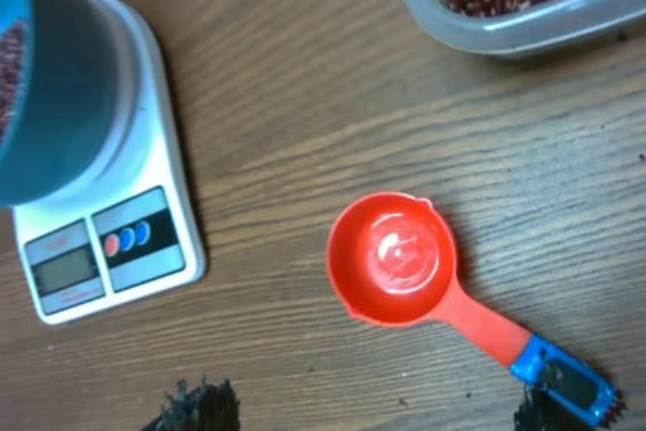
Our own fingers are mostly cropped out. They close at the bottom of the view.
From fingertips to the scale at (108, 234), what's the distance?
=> 292 millimetres
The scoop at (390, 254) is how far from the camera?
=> 245 millimetres
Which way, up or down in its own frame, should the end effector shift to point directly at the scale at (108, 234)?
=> down
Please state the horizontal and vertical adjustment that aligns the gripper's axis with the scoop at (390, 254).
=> 4 millimetres right; 40 millimetres down
